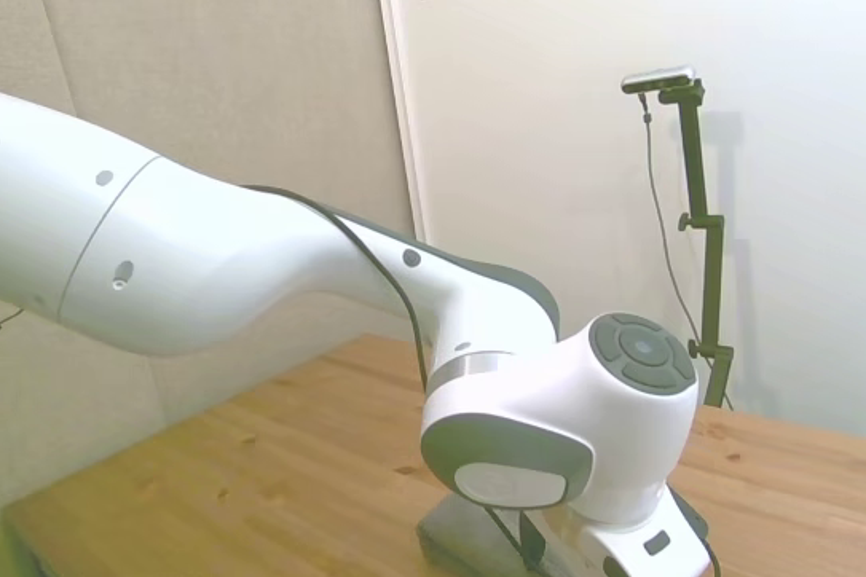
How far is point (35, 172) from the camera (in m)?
0.305
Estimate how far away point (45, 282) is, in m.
0.313
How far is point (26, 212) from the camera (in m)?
0.302
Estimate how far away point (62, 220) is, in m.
0.306
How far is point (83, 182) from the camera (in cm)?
31.2
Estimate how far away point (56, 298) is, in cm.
31.9
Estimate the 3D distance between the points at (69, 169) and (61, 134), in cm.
2.3
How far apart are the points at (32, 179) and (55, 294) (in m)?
0.058
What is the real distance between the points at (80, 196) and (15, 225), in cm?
3.2
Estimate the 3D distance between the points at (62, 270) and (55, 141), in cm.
6.6
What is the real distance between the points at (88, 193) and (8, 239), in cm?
4.2
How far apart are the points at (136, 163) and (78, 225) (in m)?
0.045
